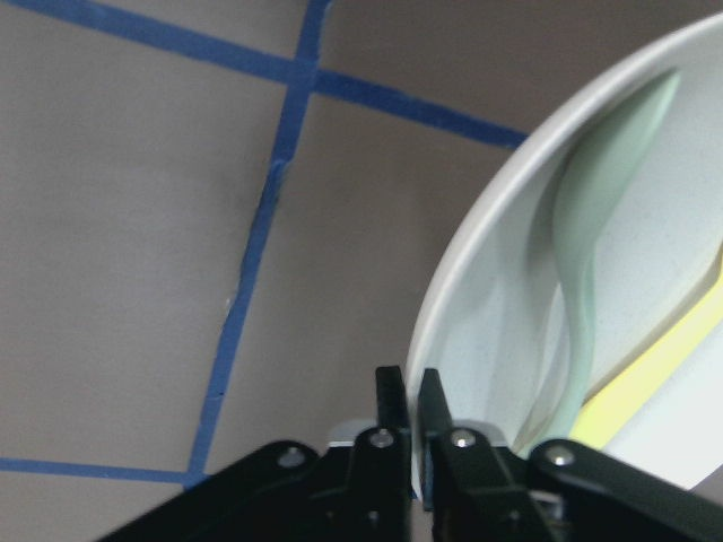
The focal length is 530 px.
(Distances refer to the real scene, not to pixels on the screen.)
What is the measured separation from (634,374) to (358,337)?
0.139 m

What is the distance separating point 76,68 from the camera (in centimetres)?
20.5

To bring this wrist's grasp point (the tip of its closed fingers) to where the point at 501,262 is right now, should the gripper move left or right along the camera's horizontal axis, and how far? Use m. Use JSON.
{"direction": "right", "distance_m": 0.027}

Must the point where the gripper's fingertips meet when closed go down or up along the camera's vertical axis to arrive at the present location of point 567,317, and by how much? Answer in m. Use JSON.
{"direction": "up", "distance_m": 0.022}

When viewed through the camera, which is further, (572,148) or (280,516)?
(572,148)

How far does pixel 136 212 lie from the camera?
0.775ft

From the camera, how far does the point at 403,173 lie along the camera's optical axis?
25.1 cm

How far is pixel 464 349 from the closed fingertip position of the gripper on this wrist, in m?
0.023

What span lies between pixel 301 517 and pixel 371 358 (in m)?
0.195

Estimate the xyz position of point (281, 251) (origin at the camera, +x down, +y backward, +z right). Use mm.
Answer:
(-9, -258, -43)

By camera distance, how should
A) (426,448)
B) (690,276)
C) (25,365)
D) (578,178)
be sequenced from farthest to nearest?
(25,365) > (690,276) > (578,178) > (426,448)

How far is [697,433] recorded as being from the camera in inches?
8.62

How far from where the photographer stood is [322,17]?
0.214 meters

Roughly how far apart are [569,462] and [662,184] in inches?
4.42

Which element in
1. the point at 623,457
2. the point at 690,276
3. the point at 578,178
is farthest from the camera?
the point at 623,457

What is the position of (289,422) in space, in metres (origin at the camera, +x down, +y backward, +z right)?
(0.090, -0.310, -0.047)

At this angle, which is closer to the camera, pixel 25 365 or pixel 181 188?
pixel 181 188

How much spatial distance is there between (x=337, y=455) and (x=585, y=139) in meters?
0.105

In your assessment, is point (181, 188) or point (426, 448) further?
point (181, 188)

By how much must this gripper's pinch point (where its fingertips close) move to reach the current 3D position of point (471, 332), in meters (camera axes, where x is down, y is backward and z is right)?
(-0.019, -0.002, 0.019)

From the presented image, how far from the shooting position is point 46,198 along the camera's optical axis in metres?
0.226

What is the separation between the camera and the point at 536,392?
19.0 cm

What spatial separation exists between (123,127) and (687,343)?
24.0 cm

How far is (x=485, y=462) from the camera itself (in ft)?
0.336

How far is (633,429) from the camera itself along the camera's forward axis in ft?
0.713

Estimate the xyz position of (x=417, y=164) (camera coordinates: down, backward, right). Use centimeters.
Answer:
(-5.0, -25.0, 2.2)

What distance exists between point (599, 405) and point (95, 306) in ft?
0.750
